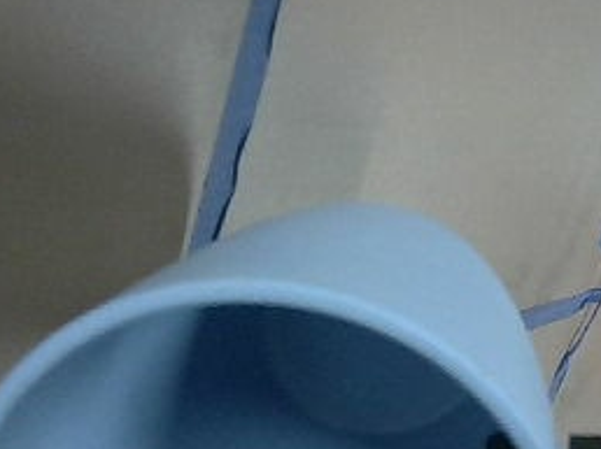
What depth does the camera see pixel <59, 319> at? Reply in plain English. The distance from the camera to pixel <59, 319> is 21.5 centimeters.
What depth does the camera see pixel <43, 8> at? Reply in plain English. The distance from the camera to pixel <43, 8> is 18.6 centimeters.
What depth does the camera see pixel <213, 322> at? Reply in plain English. The distance from the camera to pixel <213, 322> is 21.9 centimeters.
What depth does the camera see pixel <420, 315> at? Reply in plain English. The distance from the camera to pixel <420, 315> is 13.6 centimeters.
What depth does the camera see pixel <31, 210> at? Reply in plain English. The distance from the camera to pixel <31, 210> is 20.0 centimeters.
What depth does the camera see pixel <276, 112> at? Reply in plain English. The distance from the camera to pixel <276, 112> is 24.1 centimeters.
